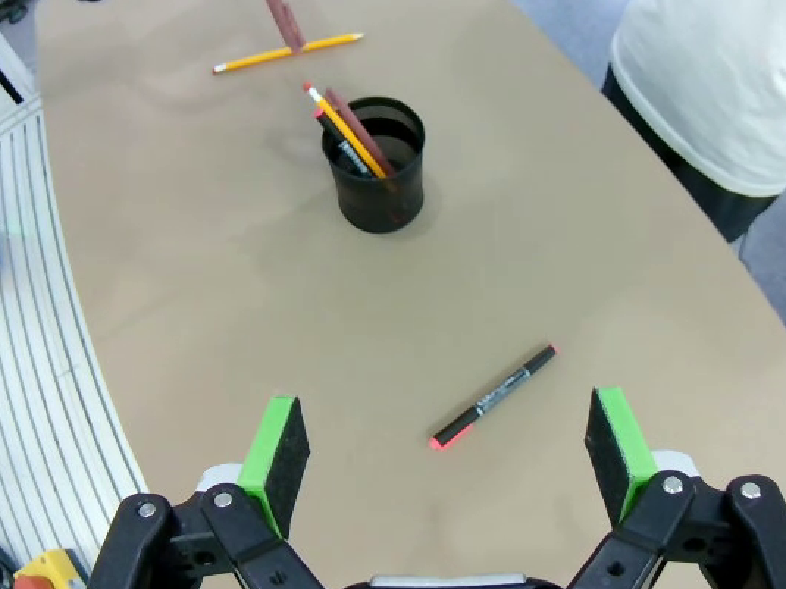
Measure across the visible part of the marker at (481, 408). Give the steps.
True span ≈ 13.2 cm
Endpoints: (434, 447), (555, 350)
Span in pixels = √((555 − 434)² + (447 − 350)²) = 155 px
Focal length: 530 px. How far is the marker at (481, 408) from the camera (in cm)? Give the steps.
Depth = focal length × true span ÷ span in pixels = 530 × 13.2 ÷ 155 = 45.1 cm
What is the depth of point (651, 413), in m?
0.433
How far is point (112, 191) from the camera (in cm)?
50.1
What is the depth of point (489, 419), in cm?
43.1
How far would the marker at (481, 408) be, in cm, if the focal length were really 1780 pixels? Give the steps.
Depth = focal length × true span ÷ span in pixels = 1780 × 13.2 ÷ 155 = 151.6 cm
